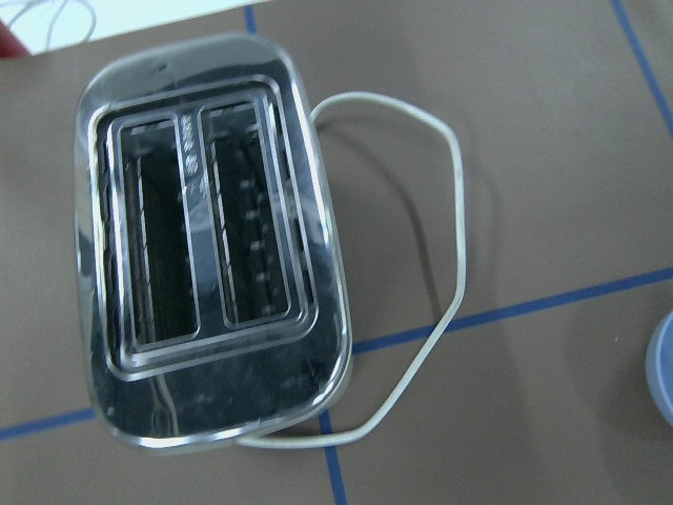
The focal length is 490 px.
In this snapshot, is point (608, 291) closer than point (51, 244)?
Yes

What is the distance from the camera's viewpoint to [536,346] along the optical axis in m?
0.430

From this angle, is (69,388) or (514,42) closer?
(69,388)

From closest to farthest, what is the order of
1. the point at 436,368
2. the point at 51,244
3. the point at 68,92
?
the point at 436,368
the point at 51,244
the point at 68,92

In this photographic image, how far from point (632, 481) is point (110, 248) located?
0.441 m

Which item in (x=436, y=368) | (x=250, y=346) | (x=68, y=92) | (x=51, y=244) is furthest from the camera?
(x=68, y=92)

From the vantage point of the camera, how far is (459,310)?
44.0 cm

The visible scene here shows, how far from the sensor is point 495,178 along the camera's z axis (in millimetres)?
467

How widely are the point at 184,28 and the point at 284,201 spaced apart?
329 mm

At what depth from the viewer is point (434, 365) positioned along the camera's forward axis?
0.430 meters

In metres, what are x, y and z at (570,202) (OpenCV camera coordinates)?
(0.220, -0.049, 0.458)

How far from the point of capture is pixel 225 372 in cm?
28.0

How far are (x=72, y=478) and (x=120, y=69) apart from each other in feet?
1.122

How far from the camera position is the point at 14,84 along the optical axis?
51.5 cm

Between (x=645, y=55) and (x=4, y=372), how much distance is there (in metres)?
0.690

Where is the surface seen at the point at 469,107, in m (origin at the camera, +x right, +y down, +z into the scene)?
(0.132, -0.146, 0.485)

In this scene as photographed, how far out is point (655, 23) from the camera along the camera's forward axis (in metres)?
0.496

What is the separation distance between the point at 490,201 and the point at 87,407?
41.3cm

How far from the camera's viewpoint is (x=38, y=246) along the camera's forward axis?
47.2cm

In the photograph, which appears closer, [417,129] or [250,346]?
[250,346]

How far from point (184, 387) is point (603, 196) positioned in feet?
1.325

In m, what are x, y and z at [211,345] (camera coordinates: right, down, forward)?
(-0.073, 0.053, 0.286)

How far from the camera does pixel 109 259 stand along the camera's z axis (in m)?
0.307
